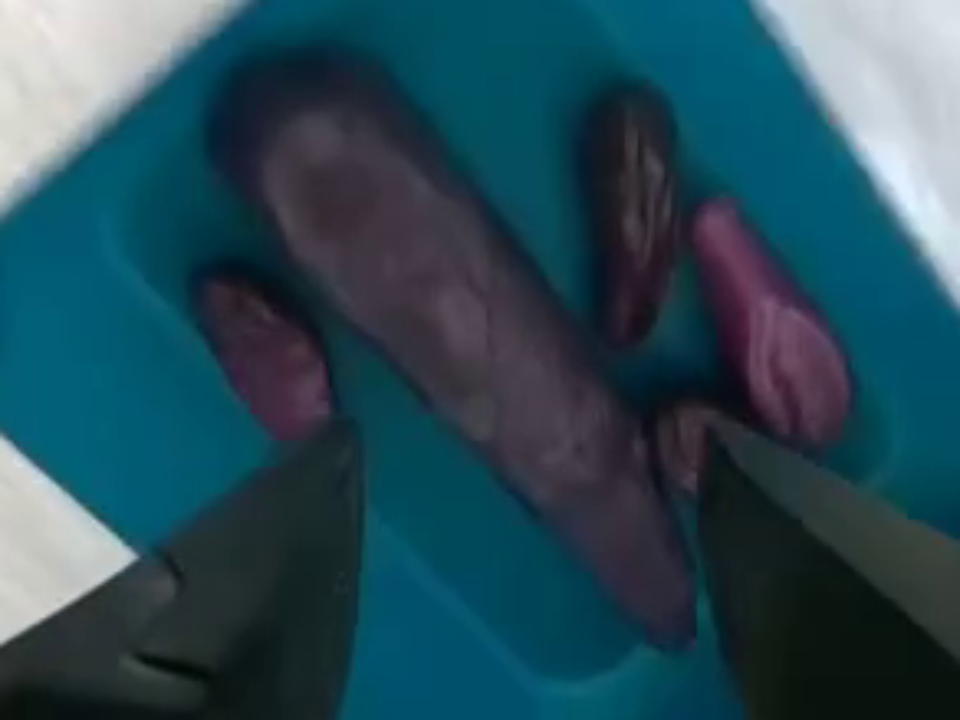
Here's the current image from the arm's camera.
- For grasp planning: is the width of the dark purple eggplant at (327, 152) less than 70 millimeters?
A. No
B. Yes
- B.
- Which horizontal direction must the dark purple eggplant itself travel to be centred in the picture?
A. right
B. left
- A.
